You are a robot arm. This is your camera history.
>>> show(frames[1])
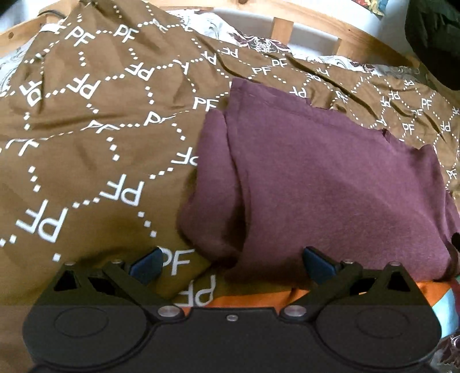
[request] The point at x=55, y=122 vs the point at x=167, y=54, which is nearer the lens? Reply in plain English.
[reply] Checking the point at x=55, y=122 against the point at x=167, y=54, the one with less depth is the point at x=55, y=122.
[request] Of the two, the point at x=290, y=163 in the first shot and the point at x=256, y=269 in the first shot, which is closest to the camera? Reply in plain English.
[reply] Between the point at x=290, y=163 in the first shot and the point at x=256, y=269 in the first shot, the one that comes first in depth is the point at x=256, y=269 in the first shot.
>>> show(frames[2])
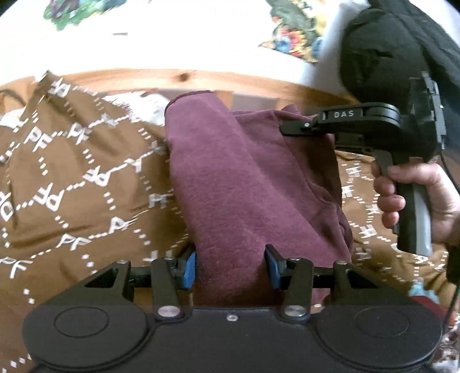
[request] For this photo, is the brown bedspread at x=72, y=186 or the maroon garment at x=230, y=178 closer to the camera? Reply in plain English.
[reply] The brown bedspread at x=72, y=186 and the maroon garment at x=230, y=178 differ in depth, and the closer of them is the maroon garment.
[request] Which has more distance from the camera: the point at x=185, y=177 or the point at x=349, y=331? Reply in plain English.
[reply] Ranking the point at x=349, y=331 and the point at x=185, y=177 by depth, the farther comes out as the point at x=185, y=177.
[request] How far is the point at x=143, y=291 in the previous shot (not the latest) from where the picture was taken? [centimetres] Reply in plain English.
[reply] The photo places the point at x=143, y=291 in the previous shot (not the latest) at a depth of 7.1 centimetres.
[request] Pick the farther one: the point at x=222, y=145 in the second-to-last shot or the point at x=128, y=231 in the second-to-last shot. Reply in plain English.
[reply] Comparing the point at x=128, y=231 in the second-to-last shot and the point at x=222, y=145 in the second-to-last shot, the more distant object is the point at x=222, y=145 in the second-to-last shot.
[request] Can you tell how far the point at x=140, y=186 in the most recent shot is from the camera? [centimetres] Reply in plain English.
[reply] The point at x=140, y=186 in the most recent shot is at a depth of 29.3 centimetres.
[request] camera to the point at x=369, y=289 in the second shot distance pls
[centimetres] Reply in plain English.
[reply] From the look of it, the point at x=369, y=289 in the second shot is 6.4 centimetres from the camera.
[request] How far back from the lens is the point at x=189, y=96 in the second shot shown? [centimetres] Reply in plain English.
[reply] Measured from the camera, the point at x=189, y=96 in the second shot shown is 24.5 centimetres away.
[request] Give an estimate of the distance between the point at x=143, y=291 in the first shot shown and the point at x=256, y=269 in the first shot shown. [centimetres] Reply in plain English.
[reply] The Euclidean distance from the point at x=143, y=291 in the first shot shown to the point at x=256, y=269 in the first shot shown measures 9.7 centimetres.
